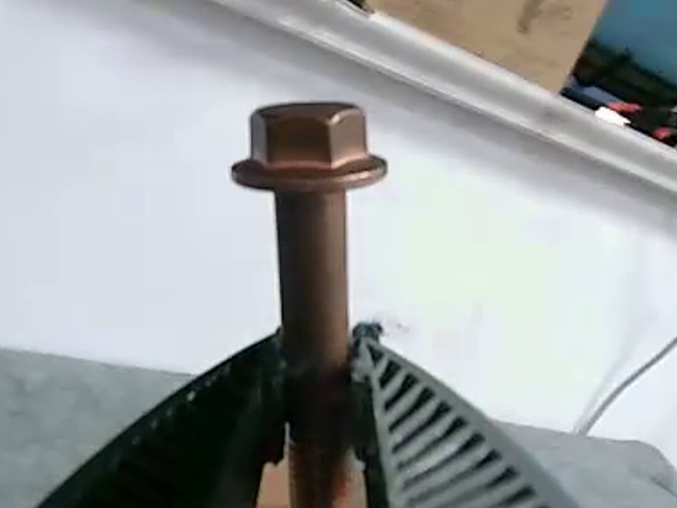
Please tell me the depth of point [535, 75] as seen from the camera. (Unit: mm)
540 millimetres
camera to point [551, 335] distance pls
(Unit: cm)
67.7 centimetres
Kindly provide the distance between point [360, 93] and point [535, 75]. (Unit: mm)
120 millimetres
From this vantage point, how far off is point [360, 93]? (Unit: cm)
51.9 centimetres
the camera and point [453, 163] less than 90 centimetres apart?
Yes
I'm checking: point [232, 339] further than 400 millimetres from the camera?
Yes
